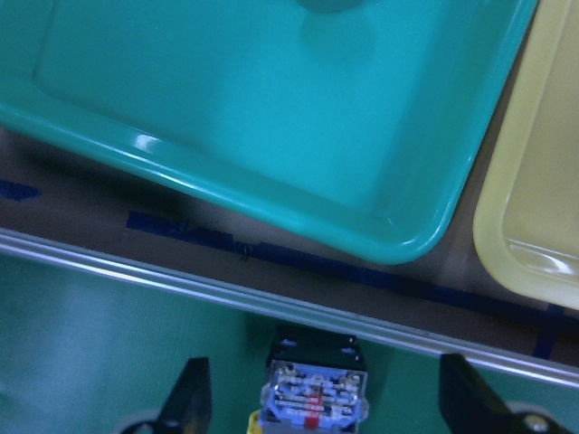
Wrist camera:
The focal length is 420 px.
<question>Checking: how far is the surface at 192,353 from the surface at 362,136? In cm, please.</question>
<answer>About 14.2 centimeters</answer>
<question>i need the depth for the surface at 192,353
In cm, please.</question>
<answer>About 20.6 centimeters</answer>
<question>Need depth of the surface at 123,156 from the camera. In cm, please.</question>
<answer>About 20.3 centimeters</answer>
<question>How far is the surface at 151,391 from where the picture was taken? In cm, please.</question>
<answer>About 21.1 centimeters</answer>
<question>Range to the surface at 362,136? In cm, please.</question>
<answer>About 22.5 centimeters</answer>
<question>The surface at 159,351 is how far from the camera? In cm, please.</question>
<answer>About 20.7 centimeters</answer>
<question>For this image, determine the depth of the surface at 117,115. In cm, please.</question>
<answer>About 22.6 centimeters</answer>
